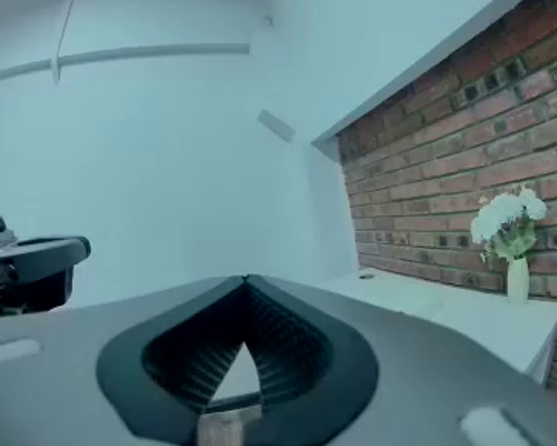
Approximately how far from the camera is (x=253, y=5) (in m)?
1.068

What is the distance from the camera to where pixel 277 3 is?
38.62 inches

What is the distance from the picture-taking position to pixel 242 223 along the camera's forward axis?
3.783ft

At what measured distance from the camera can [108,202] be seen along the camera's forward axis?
0.948m

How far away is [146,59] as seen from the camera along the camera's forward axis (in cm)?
94.7

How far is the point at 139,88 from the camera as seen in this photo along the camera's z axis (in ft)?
3.122

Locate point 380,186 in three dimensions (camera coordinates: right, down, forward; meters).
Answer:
(0.429, -0.137, 0.939)

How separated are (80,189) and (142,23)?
1.025 meters

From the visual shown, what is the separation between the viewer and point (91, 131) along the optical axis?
889 millimetres

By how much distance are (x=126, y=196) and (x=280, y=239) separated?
797 millimetres

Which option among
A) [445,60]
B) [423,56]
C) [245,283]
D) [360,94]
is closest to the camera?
[245,283]

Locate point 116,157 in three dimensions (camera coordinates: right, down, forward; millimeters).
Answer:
(-801, -291, 944)

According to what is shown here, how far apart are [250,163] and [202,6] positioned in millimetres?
1064

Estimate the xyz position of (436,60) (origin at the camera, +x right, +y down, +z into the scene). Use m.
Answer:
(0.450, -0.406, 0.476)

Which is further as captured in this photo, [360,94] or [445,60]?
[360,94]

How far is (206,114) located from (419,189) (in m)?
1.029

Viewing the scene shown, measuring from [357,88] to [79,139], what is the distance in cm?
131.7

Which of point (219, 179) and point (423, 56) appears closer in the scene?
point (423, 56)

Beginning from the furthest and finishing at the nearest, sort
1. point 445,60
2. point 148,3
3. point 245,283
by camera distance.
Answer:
point 148,3 > point 445,60 > point 245,283

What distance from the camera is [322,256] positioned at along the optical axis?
1169mm

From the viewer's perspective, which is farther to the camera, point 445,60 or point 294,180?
point 294,180

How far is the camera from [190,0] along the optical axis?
940 millimetres
